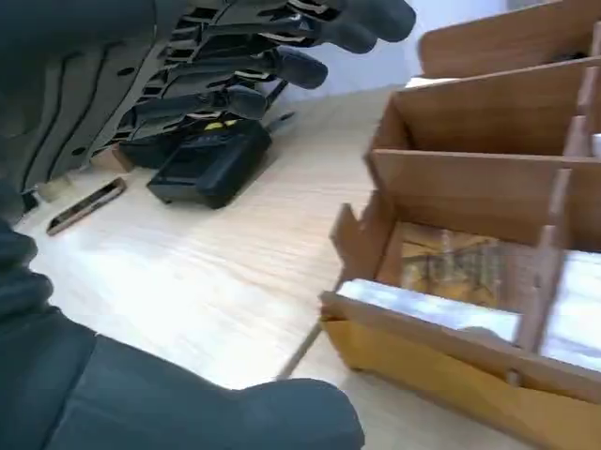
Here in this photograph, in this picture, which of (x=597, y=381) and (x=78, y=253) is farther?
(x=78, y=253)

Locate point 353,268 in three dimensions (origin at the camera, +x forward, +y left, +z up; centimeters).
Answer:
(23.4, -3.1, -2.5)

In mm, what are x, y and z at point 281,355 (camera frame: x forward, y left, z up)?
(283, 13, -91)

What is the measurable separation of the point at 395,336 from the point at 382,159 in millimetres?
97

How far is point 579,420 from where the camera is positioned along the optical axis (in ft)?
0.464

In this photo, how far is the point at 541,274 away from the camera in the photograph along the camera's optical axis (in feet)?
0.490

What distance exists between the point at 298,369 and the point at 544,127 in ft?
0.660

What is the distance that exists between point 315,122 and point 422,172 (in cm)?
44.7

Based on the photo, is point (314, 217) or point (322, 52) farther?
point (322, 52)

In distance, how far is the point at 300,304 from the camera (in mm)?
317

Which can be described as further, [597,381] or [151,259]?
[151,259]

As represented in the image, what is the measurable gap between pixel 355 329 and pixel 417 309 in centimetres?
3.4

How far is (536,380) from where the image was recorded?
14.3 cm

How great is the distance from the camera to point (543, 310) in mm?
156

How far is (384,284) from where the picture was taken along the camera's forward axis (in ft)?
0.737

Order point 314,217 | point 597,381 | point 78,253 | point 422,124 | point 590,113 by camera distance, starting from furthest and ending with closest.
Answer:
point 78,253 → point 314,217 → point 422,124 → point 590,113 → point 597,381

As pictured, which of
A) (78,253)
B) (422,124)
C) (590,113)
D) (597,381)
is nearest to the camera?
(597,381)

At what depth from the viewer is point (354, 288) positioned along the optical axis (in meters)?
0.223

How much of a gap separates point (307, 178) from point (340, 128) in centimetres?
12.0

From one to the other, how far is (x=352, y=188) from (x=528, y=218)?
0.241m

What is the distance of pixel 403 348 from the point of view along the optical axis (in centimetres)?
18.9

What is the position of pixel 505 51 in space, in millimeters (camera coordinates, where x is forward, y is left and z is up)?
(216, -111, 94)

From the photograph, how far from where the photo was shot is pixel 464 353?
16.1cm
